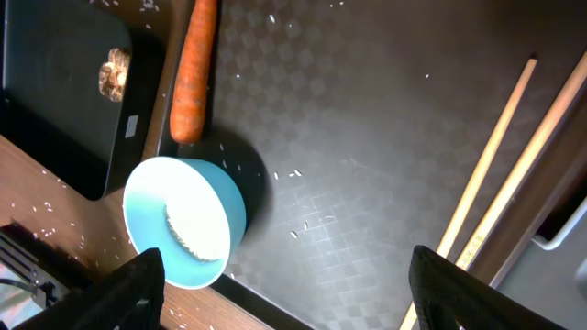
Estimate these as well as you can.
Operator: depth of the point at (441, 317)
(1) 13.3 cm (2) 8.1 cm
Robot: 2
Operator: Camera distance of the point at (189, 43)?
(1) 24.7 cm (2) 43.7 cm
Robot: 1
Operator: Work out how far the point at (521, 145) is from the camera's viewpoint.
(1) 8.6 cm (2) 4.0 cm (3) 1.8 cm (4) 18.8 cm
Robot: 4
Operator: What is the Euclidean distance between the point at (441, 317) and the point at (22, 137)?
(1) 46.7 cm (2) 94.0 cm (3) 380.7 cm (4) 189.2 cm
Robot: 1
Operator: How far would I have to move to get from the point at (556, 191) to the point at (384, 31) in a straight line?
(1) 26.7 cm (2) 14.7 cm
Robot: 2
